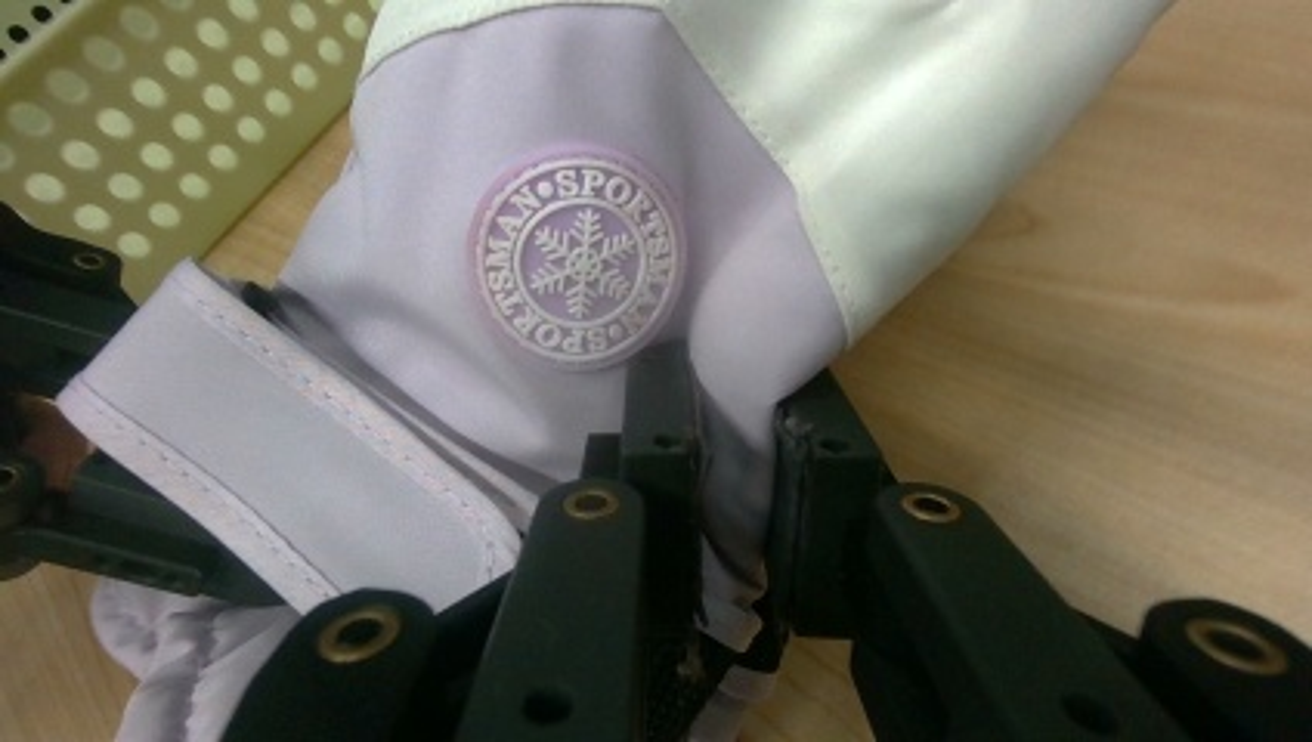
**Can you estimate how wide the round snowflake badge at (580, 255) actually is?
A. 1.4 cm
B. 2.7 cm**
B

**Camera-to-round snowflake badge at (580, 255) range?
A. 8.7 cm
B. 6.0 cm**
A

